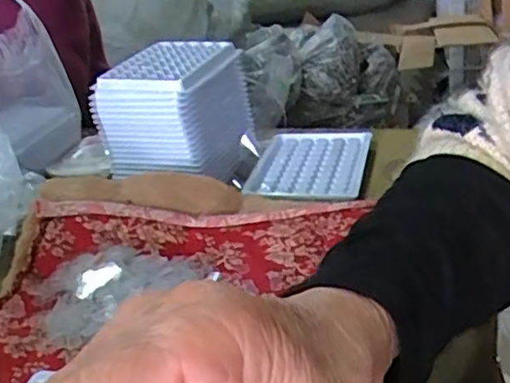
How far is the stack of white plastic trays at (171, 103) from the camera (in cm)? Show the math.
Edges: (91, 111), (250, 111)
Physical size ≈ 15.0 cm
Apparent size = 250 − 91 = 159 px
Focal length ≈ 630 px
Depth = focal length × physical size / apparent size = 630 × 15.0 / 159 = 59.4 cm
